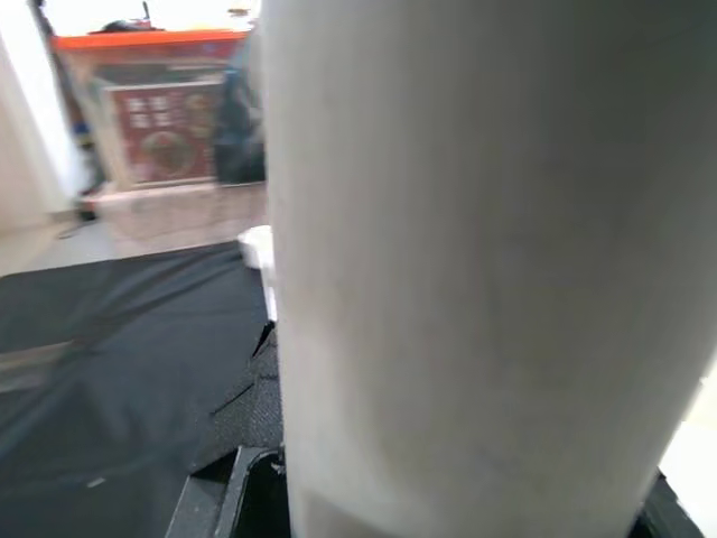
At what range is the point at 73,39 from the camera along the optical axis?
2.622ft

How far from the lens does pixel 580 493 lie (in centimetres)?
5.5

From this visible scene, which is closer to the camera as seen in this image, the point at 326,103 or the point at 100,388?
the point at 326,103

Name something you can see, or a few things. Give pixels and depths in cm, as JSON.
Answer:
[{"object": "leg", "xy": [482, 248], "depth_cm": 4.4}]

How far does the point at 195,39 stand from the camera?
813 mm

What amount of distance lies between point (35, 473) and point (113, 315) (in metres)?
0.20

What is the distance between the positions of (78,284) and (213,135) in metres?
0.43

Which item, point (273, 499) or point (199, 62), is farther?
point (199, 62)

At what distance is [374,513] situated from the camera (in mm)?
60

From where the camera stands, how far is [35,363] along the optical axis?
39.8 cm

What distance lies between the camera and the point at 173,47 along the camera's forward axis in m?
0.82

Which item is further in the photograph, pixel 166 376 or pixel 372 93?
pixel 166 376

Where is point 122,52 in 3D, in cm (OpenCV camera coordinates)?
(-42.5, -38.2, 81.1)

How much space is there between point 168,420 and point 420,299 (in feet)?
1.08

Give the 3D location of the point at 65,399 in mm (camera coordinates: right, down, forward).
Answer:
(-229, 105, 352)

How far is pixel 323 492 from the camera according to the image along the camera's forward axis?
0.06 metres

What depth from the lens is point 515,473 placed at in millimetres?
53

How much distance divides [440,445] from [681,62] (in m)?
0.04
